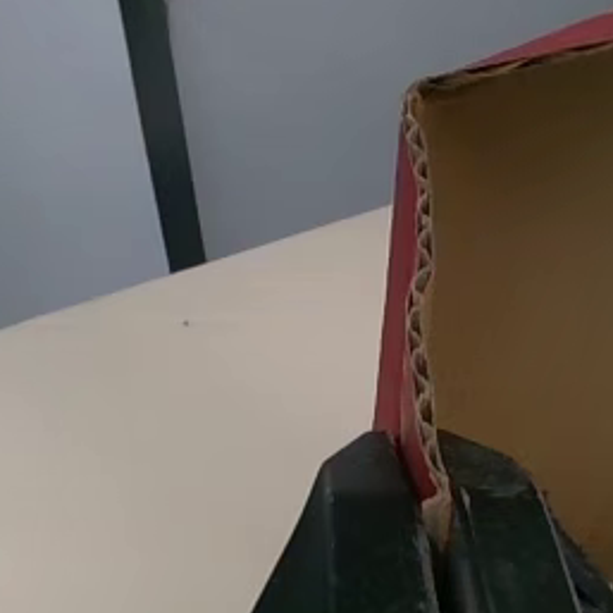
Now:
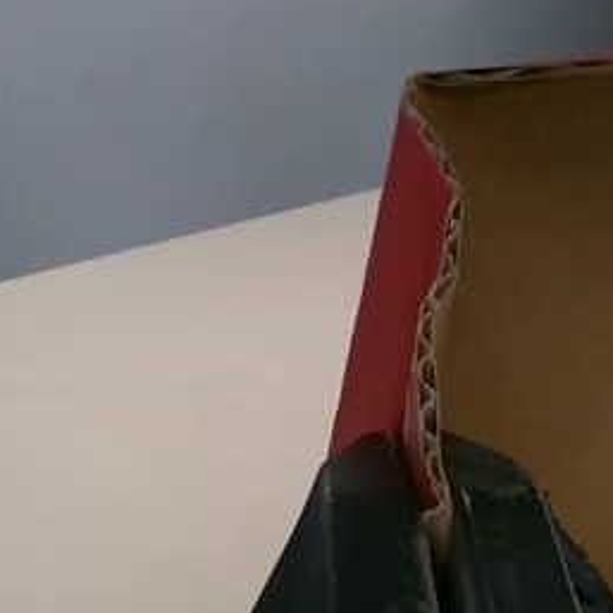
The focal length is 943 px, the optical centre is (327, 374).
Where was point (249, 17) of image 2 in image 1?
[437, 15]
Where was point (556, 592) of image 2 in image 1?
on the gripper
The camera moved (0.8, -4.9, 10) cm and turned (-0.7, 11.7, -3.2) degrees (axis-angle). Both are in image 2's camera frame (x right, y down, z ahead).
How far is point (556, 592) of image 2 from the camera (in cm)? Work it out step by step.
Match in image 1: it moves with the camera, so can't triangulate
Depth ~ 6.7 cm
